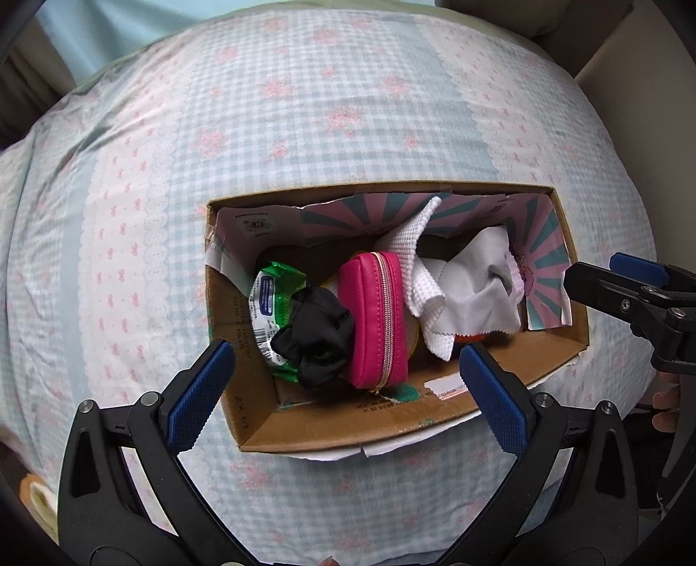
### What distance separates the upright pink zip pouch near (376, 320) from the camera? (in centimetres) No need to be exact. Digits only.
17

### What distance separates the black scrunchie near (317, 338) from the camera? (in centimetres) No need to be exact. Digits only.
16

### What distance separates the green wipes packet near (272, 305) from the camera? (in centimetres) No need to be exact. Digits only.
20

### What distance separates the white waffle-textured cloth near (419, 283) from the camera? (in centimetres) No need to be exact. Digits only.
18

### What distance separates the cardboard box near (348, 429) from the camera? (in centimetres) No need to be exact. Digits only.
16

